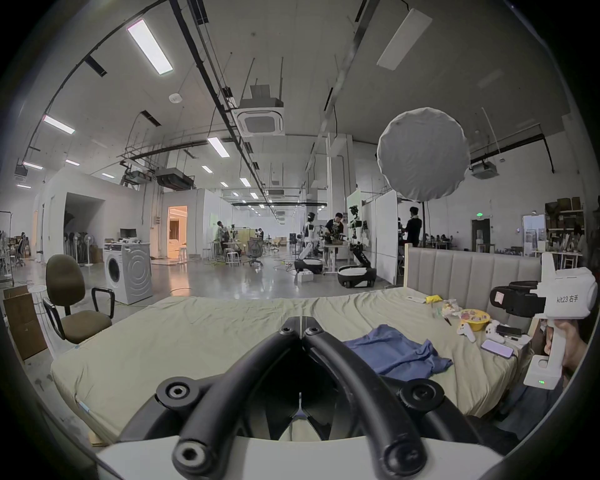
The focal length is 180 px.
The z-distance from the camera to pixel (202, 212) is 21.7 ft.
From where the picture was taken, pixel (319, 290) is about 10.0 ft away.
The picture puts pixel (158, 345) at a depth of 1.6 ft.
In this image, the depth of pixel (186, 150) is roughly 19.4 ft.
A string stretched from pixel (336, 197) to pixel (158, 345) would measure 21.4 ft.
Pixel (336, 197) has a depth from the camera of 21.0 ft.
